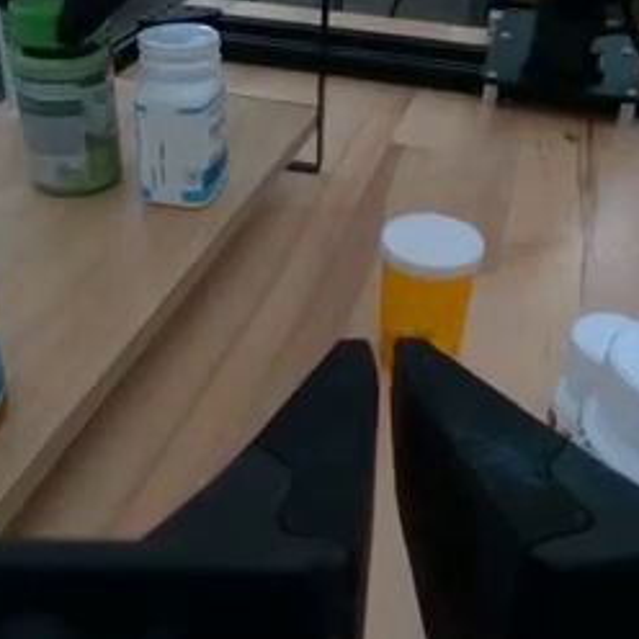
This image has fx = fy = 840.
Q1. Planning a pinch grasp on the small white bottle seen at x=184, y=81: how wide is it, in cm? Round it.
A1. Approximately 4 cm.

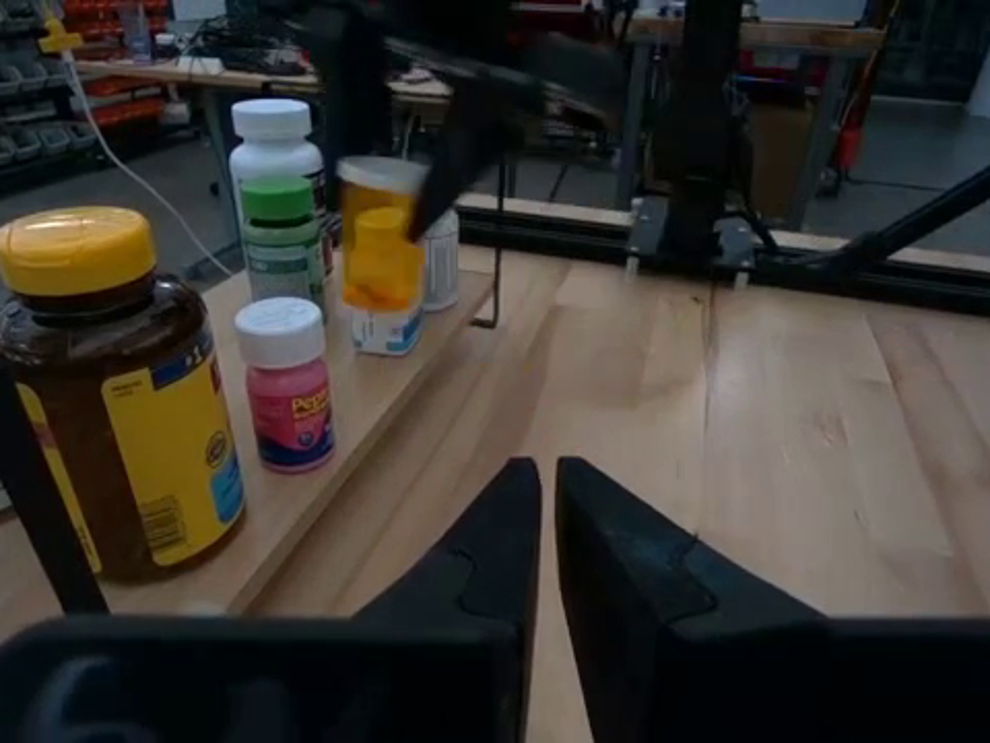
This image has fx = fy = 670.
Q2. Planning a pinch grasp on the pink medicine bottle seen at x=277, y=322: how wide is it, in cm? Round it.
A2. Approximately 3 cm.

